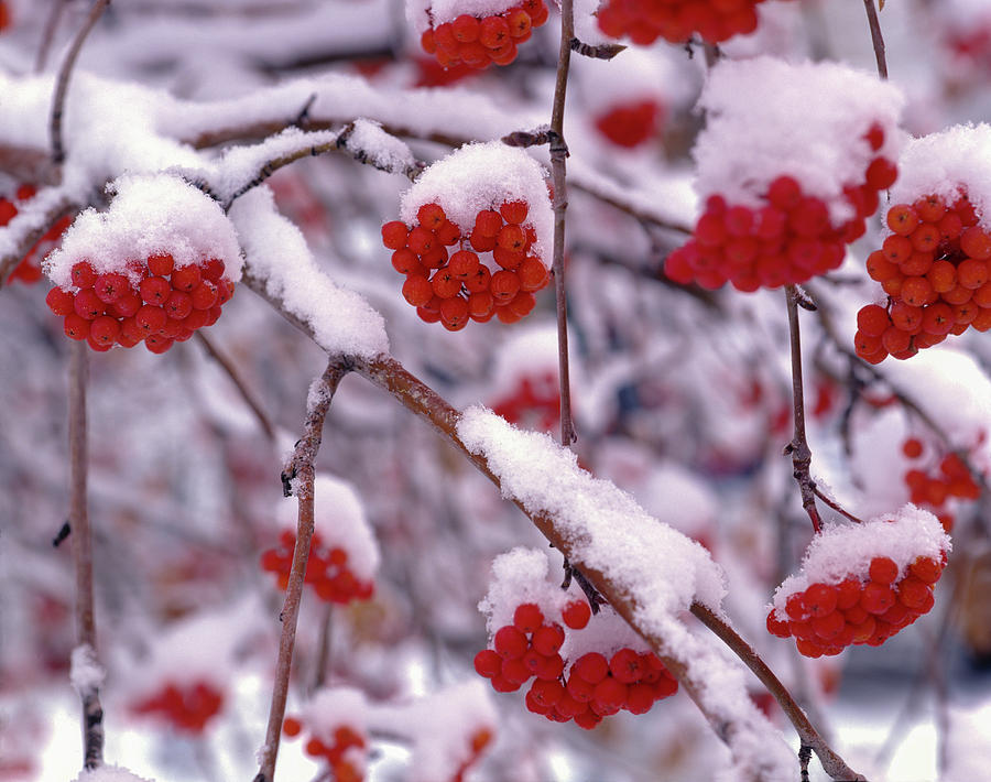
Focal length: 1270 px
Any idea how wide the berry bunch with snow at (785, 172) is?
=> Maybe 6.8 centimeters.
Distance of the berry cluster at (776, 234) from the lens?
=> It's about 32.9 centimeters away.
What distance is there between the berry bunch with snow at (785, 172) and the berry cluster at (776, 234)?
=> approx 1.6 centimeters
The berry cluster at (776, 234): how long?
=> It's 6.4 centimeters long.
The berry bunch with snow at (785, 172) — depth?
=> Estimated at 32.9 centimeters.
